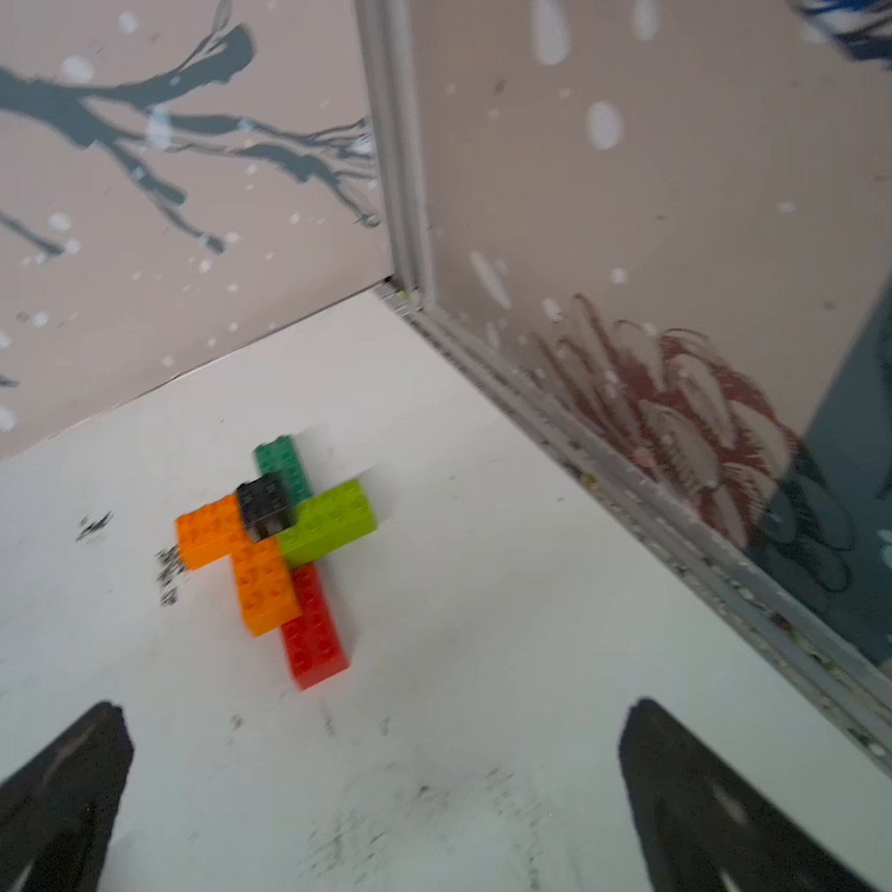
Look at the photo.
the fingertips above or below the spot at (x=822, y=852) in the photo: Above.
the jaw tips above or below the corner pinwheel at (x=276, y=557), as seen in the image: Below.
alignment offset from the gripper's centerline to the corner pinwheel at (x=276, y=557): 6 cm left and 11 cm down.
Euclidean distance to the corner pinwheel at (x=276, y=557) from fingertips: 23 cm.
